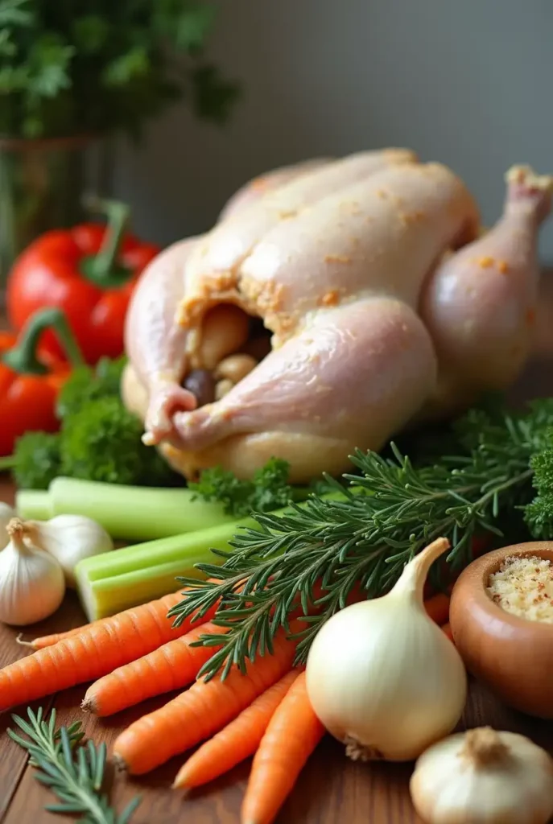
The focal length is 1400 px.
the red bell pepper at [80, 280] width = 8.0 cm
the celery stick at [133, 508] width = 2.7 cm
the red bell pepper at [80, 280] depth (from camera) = 93.8 cm
